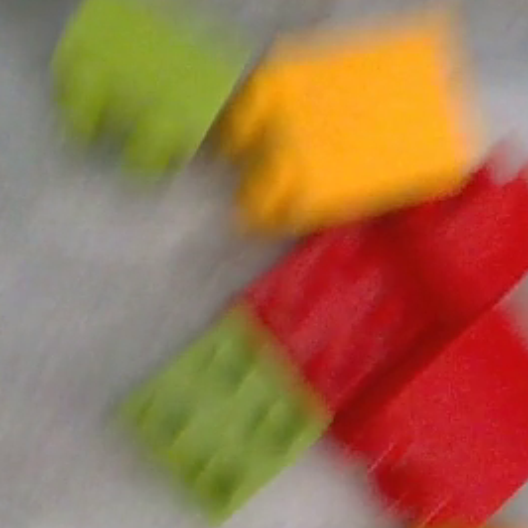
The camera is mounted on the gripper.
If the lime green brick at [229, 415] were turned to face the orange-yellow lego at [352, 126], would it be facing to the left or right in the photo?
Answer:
right
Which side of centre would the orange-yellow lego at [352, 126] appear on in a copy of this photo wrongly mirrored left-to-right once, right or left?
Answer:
left
